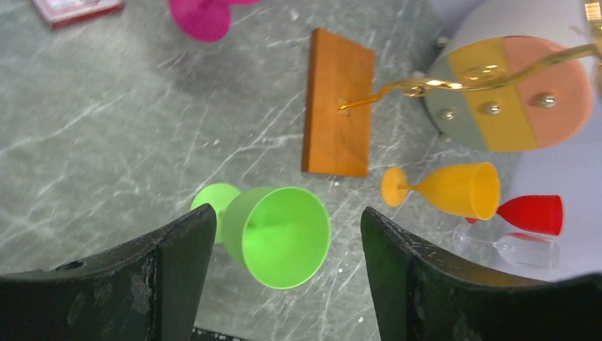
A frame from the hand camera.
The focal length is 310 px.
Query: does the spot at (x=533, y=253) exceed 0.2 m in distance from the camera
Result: yes
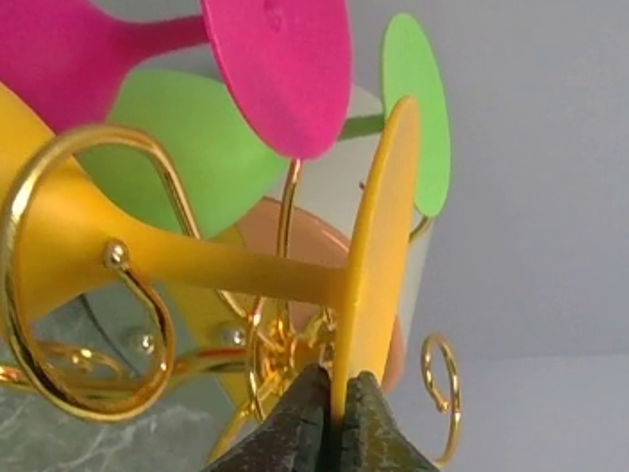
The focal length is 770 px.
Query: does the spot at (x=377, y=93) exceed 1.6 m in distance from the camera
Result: no
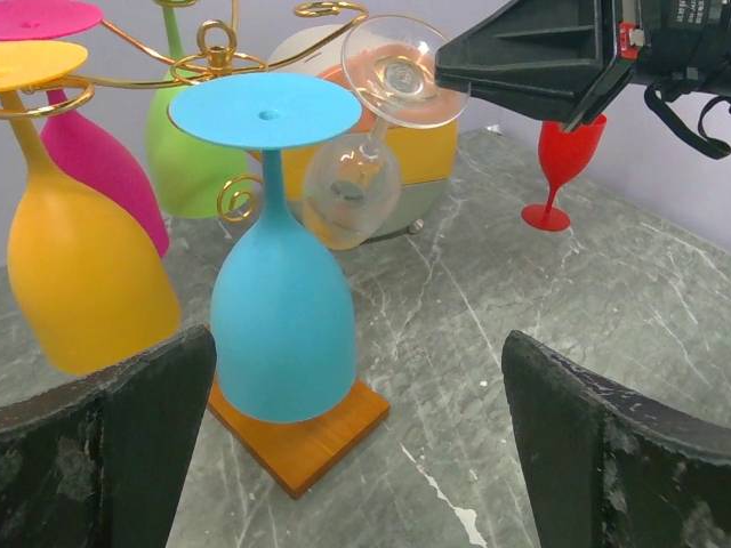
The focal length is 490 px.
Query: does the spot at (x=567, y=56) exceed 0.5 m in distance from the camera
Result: no
